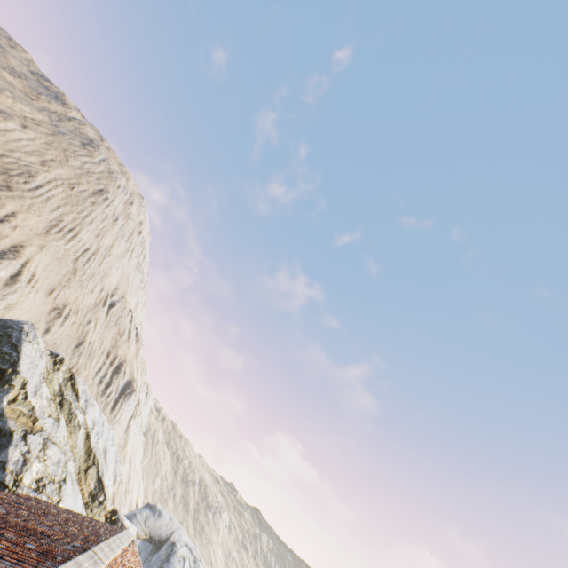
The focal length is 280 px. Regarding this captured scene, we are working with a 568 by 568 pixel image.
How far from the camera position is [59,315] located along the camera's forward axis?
3534 cm

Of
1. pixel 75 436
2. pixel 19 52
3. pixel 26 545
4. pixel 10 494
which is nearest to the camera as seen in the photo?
pixel 26 545

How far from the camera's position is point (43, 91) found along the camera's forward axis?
5503cm

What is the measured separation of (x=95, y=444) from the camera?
1705cm

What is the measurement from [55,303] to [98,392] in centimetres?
1281

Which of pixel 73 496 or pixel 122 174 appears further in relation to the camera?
pixel 122 174

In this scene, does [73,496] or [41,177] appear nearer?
[73,496]

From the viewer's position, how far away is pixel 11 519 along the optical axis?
617 centimetres

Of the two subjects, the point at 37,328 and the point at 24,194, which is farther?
the point at 24,194

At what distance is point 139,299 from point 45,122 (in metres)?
39.3

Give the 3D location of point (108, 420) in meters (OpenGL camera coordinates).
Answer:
(-23.14, -17.99, -37.50)

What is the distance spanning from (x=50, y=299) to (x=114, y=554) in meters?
37.3

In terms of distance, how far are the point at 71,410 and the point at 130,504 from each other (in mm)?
32340

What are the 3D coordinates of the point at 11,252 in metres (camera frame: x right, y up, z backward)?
(-28.75, 3.33, -30.02)

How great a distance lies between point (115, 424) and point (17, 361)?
101 feet

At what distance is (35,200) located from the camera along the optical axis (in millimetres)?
36938

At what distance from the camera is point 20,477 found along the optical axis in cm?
1135

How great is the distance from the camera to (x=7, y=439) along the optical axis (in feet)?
38.3

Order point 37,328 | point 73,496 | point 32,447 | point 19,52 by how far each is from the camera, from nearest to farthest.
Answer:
point 32,447, point 73,496, point 37,328, point 19,52

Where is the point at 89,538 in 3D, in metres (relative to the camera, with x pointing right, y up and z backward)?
(-4.98, -6.50, -7.26)

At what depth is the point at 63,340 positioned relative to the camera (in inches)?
1374

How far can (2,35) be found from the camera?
54.4 metres

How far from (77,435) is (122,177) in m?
68.8
